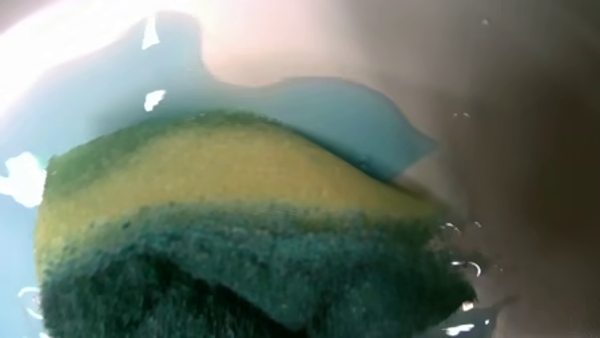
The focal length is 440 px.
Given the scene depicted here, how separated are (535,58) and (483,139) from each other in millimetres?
15

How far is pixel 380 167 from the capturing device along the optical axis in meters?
0.078

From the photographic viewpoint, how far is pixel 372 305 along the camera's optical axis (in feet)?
0.264

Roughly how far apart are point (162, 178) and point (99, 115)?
0.016 meters

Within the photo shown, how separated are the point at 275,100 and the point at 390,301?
43mm

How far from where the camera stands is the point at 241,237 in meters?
0.074

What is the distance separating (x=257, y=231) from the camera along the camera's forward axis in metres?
0.074

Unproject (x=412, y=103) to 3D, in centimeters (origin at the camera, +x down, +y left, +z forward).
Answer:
(-1.1, -1.9, 7.3)

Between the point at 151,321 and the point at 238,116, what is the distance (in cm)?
4.0

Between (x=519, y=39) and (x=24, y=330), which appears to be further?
(x=24, y=330)

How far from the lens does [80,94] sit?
7.4 cm

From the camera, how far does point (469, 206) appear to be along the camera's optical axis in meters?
0.080

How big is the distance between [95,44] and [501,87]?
0.217 feet

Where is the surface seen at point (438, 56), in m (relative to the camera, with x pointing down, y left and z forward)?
(-0.017, -0.022, 0.069)

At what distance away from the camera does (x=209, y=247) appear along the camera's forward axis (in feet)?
0.244

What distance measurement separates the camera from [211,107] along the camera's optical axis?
0.247 feet

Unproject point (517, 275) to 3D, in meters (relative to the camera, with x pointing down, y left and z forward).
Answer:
(0.022, -0.044, 0.086)

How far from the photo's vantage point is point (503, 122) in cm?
7.4
